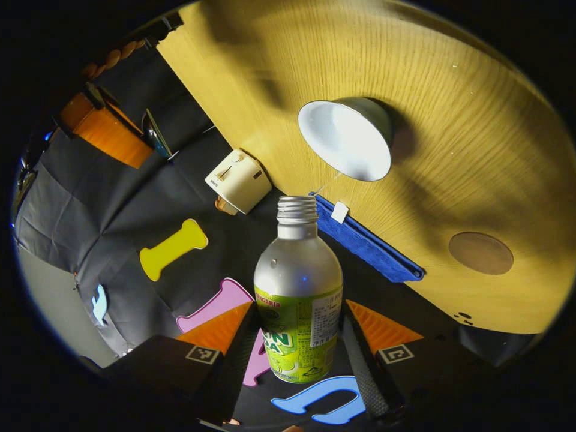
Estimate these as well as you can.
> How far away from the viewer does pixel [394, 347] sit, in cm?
5.9 centimetres, roughly.
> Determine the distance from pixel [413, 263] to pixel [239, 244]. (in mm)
~524 millimetres
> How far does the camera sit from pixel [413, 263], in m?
That's 0.330 metres.
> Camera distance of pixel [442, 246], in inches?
8.6 inches from the camera.
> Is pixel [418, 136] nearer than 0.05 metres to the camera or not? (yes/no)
no
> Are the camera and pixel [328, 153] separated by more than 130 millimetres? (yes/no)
yes
